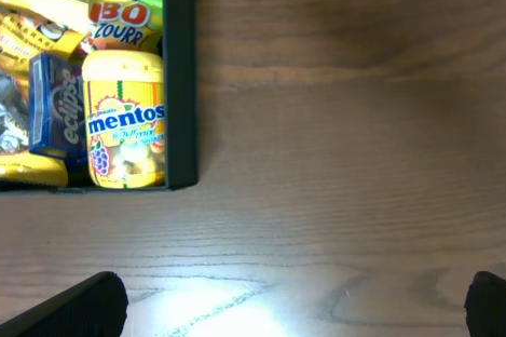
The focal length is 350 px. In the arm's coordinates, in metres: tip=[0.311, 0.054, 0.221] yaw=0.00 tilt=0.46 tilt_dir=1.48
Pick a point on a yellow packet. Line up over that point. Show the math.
Yellow packet: at (1, 37)
Where the gripper would land: (284, 216)
Error right in the picture ≈ -0.210 m
Error up in the picture ≈ 0.137 m
Picture right, in the arm's axes = (cos(yaw), sin(yaw)) = (cos(0.00), sin(0.00)) = (1.000, 0.000)
Picture up, in the arm's axes = (-sin(yaw), cos(yaw)) = (0.000, 1.000)
Move = error right * picture right + error up * picture up = -0.210 * (1.000, 0.000) + 0.137 * (0.000, 1.000) = (-0.210, 0.137) m
Goal = tip + move = (0.311, 0.054) + (-0.210, 0.137) = (0.101, 0.191) m
Distance to move = sqrt((-0.210)^2 + 0.137^2) = 0.251 m
Lined up already (within 0.02 m)? 0.251 >= 0.02, so no
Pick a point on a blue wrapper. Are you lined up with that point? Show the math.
Blue wrapper: at (56, 95)
Where the gripper would land: (284, 216)
Error right in the picture ≈ -0.171 m
Error up in the picture ≈ 0.095 m
Picture right, in the arm's axes = (cos(yaw), sin(yaw)) = (cos(0.00), sin(0.00)) = (1.000, 0.000)
Picture up, in the arm's axes = (-sin(yaw), cos(yaw)) = (0.000, 1.000)
Move = error right * picture right + error up * picture up = -0.171 * (1.000, 0.000) + 0.095 * (0.000, 1.000) = (-0.171, 0.095) m
Goal = tip + move = (0.311, 0.054) + (-0.171, 0.095) = (0.140, 0.149) m
Distance to move = sqrt((-0.171)^2 + 0.095^2) = 0.196 m
Lined up (within 0.02 m)? 0.196 >= 0.02, so no
